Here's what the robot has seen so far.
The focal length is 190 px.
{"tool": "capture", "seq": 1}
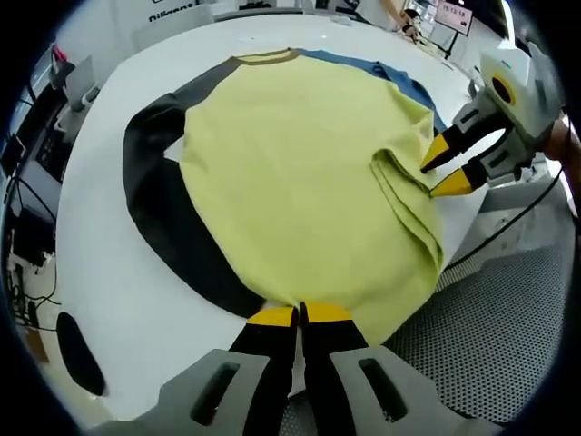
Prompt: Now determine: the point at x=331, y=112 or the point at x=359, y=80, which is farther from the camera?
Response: point at x=359, y=80

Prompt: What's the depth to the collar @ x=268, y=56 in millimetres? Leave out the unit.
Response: 258

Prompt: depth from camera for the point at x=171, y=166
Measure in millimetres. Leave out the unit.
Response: 150

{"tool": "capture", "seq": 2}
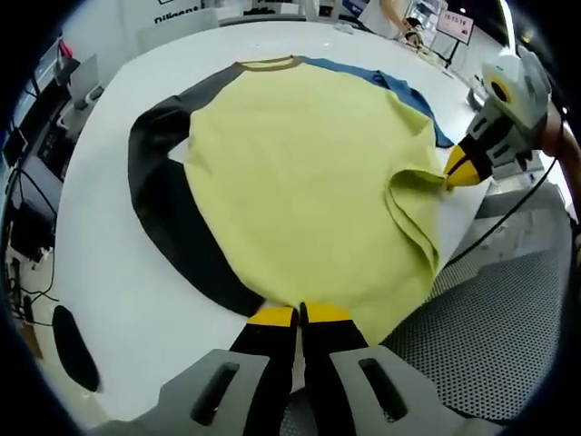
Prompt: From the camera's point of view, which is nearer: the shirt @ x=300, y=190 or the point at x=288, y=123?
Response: shirt @ x=300, y=190

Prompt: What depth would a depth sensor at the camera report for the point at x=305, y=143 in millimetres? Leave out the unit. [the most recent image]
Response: 184

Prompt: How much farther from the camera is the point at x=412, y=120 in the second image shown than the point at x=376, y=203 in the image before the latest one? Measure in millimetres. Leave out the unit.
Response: 72

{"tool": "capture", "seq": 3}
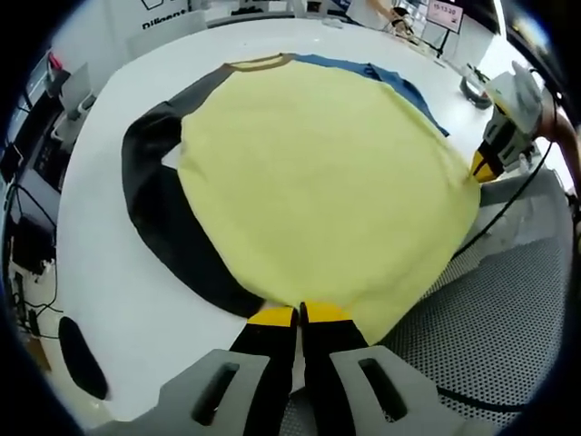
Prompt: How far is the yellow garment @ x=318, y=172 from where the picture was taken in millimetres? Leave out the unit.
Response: 168

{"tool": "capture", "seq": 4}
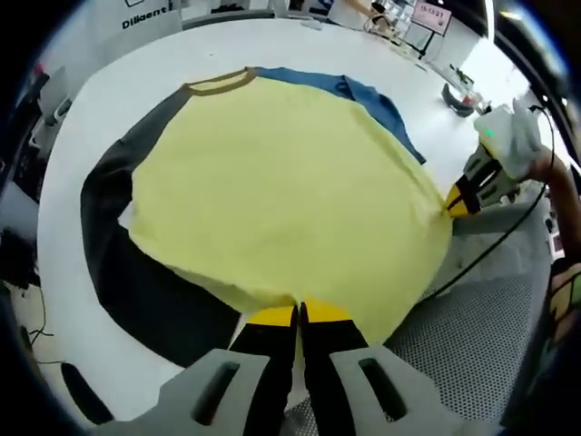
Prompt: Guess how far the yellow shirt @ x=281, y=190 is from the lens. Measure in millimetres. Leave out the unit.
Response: 184

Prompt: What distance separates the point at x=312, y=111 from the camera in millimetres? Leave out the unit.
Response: 246

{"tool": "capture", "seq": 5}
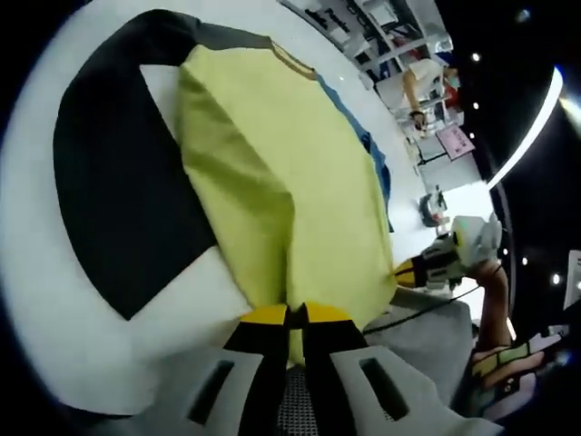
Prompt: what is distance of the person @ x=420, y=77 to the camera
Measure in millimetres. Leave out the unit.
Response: 947

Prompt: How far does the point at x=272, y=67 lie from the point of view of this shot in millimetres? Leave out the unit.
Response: 201

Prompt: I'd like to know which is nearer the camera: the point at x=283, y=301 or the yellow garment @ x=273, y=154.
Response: point at x=283, y=301

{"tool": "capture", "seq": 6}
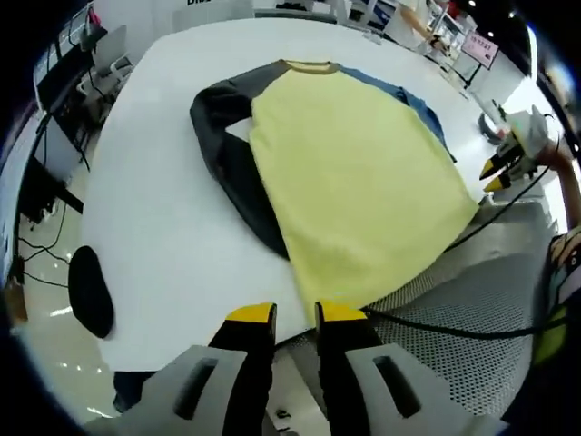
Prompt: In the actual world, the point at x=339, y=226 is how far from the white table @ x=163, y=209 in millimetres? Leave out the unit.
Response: 186

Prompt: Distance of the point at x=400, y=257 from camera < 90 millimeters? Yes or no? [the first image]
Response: No.

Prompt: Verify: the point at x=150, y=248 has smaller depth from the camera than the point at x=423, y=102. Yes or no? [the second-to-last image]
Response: Yes.

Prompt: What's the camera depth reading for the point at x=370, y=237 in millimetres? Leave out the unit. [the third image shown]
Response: 145

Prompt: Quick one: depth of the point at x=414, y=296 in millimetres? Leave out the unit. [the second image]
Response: 130

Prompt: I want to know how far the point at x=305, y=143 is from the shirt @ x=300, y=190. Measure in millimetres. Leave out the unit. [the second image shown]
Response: 59

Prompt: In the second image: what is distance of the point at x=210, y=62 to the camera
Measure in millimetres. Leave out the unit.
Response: 284

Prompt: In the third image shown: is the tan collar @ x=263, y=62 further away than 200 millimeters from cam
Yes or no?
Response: Yes.

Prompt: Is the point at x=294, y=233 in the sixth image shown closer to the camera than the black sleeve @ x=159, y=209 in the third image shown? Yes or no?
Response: No.

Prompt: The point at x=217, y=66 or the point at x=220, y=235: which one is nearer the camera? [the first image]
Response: point at x=220, y=235

